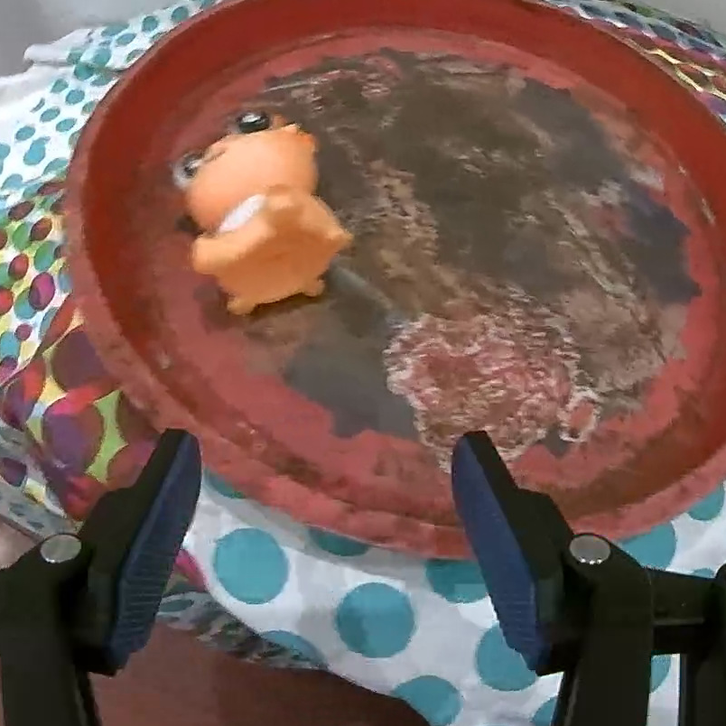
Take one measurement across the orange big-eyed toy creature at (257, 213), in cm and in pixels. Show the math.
Actual size ≈ 6.3 cm
Edge pixels: (228, 136), (288, 296)
Apparent size = √((288 − 228)² + (296 − 136)²) = 171 px
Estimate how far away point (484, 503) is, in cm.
9.4
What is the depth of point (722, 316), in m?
0.208
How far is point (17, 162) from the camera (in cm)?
43.9
